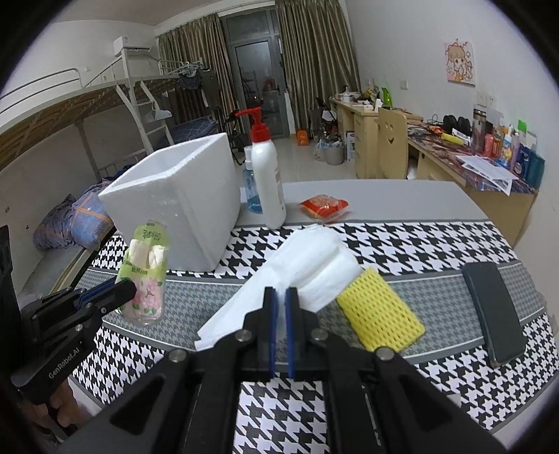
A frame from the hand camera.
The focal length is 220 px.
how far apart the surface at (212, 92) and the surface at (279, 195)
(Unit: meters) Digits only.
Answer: 3.474
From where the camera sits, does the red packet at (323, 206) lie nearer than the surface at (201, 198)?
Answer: No.
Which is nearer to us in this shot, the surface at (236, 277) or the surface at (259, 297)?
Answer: surface at (259, 297)
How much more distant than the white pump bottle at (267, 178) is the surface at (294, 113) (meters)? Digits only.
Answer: 2.881
